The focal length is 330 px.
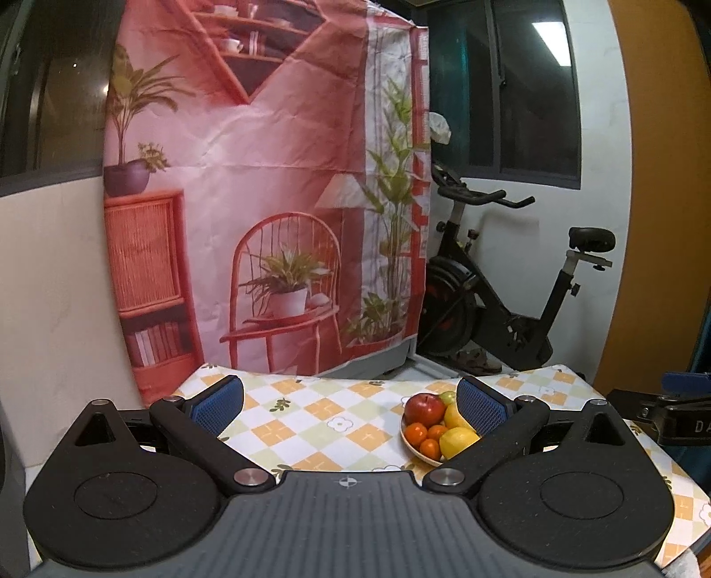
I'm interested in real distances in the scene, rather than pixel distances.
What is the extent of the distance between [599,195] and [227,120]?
1487 millimetres

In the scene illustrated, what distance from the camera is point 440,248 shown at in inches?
60.52

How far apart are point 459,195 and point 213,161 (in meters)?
0.893

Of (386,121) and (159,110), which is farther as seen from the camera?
(386,121)

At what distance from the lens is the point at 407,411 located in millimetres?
509

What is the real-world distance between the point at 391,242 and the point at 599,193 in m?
0.999

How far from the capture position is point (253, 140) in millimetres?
831

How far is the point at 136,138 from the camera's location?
61.5 cm

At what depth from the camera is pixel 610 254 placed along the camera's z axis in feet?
3.723

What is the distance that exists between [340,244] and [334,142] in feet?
1.161

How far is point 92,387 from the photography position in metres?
0.894

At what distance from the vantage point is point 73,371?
841mm

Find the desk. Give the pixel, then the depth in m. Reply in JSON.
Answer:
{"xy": [310, 427], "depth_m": 0.534}

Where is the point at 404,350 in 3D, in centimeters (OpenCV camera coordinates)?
(27.2, 24.3, 160.9)

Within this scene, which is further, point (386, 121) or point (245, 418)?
point (386, 121)

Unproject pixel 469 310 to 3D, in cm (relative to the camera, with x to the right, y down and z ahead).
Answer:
(55.6, 4.2, 145.9)

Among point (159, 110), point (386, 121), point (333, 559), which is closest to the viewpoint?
point (333, 559)

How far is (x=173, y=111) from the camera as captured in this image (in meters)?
0.656
